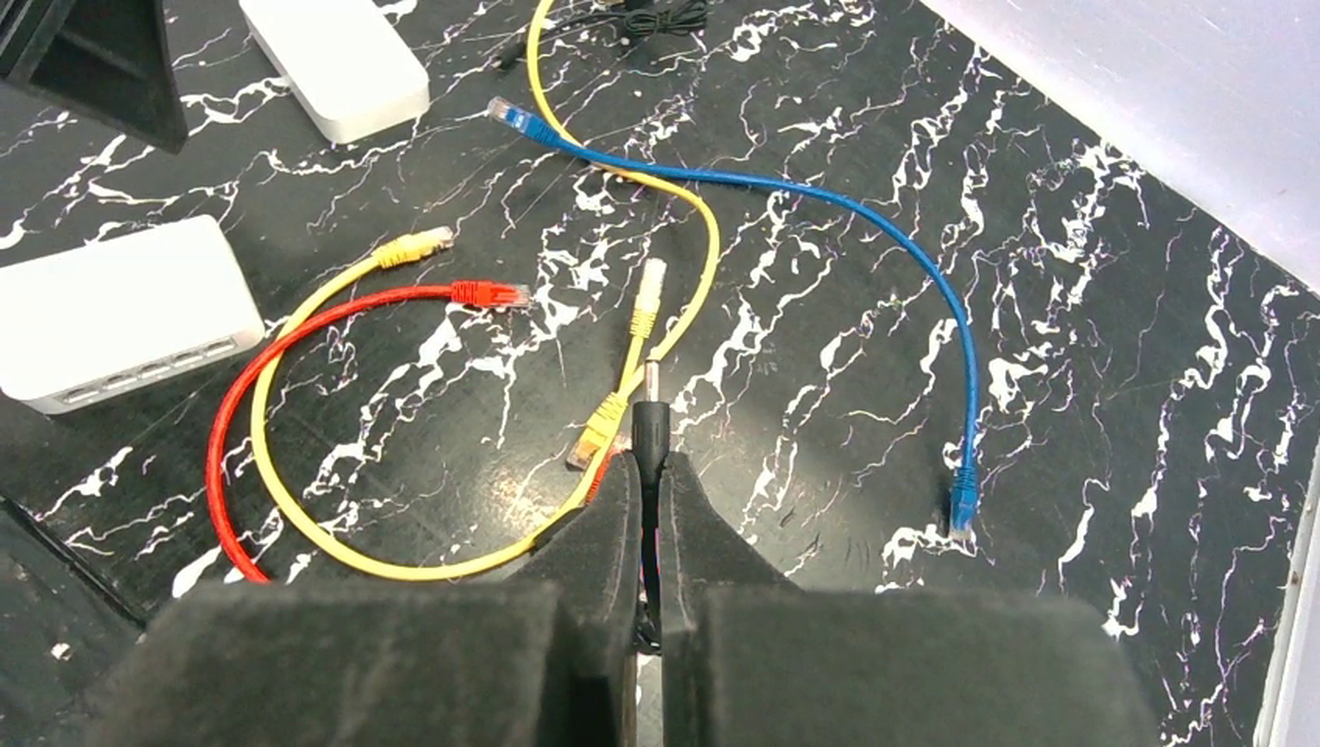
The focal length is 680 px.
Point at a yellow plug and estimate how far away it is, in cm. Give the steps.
Location: (410, 248)
Endpoints: (374, 257), (454, 237)
Size in the image = sqrt((454 - 374)^2 + (257 - 237)^2) = 82 px
Real size ≈ 4.5 cm
Distance = focal length * real size / size in the image = 680 * 4.5 / 82 = 37.3 cm
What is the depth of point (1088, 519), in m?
0.437
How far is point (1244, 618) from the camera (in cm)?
43.7
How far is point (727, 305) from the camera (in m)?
0.428
